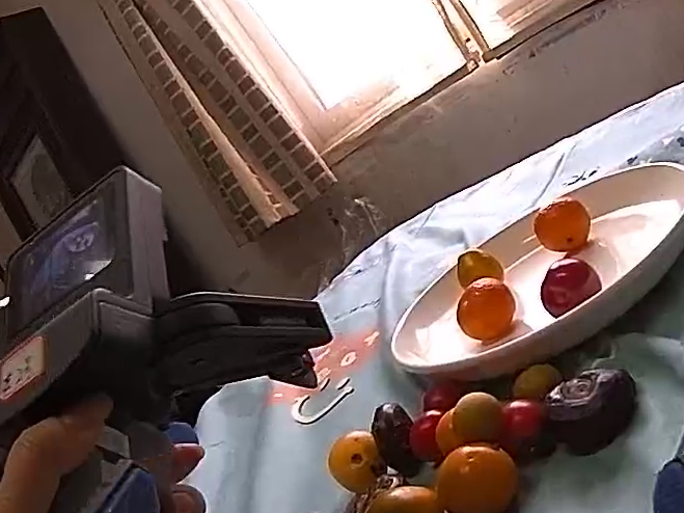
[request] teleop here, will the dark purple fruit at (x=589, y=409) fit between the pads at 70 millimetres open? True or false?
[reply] true
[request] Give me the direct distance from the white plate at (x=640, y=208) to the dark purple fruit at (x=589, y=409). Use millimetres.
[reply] Best guess: 252 millimetres.
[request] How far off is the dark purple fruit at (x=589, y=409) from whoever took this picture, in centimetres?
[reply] 28.3 centimetres or so.
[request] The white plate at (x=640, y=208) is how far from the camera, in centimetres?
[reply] Close to 48.1 centimetres.
